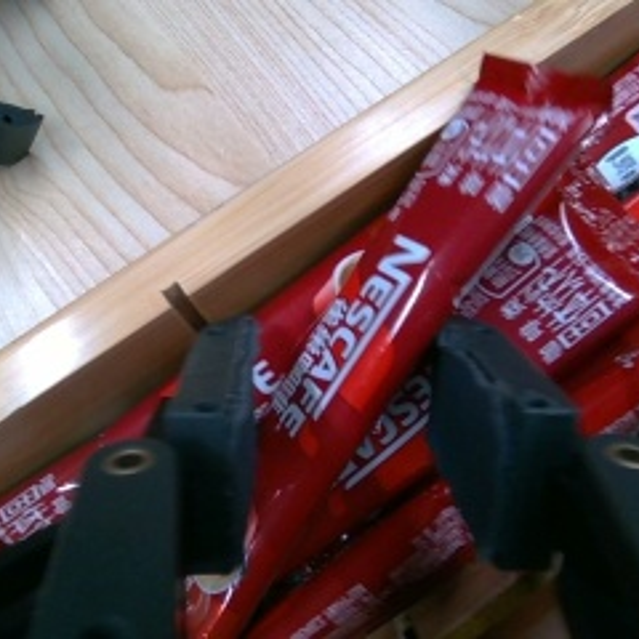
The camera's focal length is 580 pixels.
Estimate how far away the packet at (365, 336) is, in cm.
8.9
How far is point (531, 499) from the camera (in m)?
0.070
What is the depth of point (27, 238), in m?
0.195
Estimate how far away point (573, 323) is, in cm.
10.5
